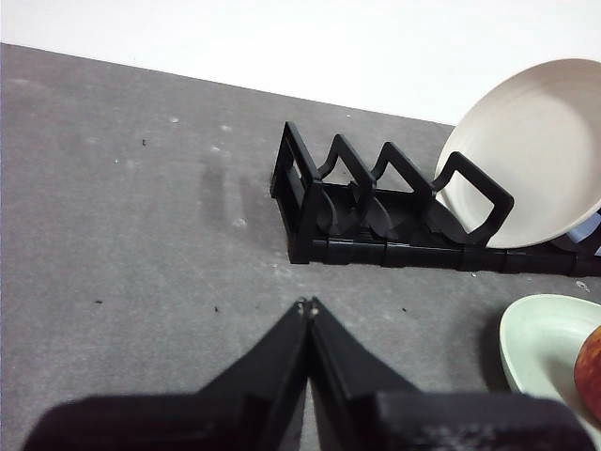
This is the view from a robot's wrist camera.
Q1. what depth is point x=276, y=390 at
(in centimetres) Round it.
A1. 8cm

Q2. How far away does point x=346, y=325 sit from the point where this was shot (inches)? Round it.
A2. 12in

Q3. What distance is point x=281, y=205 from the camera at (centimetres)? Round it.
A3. 41cm

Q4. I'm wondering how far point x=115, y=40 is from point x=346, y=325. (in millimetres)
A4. 590mm

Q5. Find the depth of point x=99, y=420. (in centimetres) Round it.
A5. 5cm

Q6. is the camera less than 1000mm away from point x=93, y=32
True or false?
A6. true

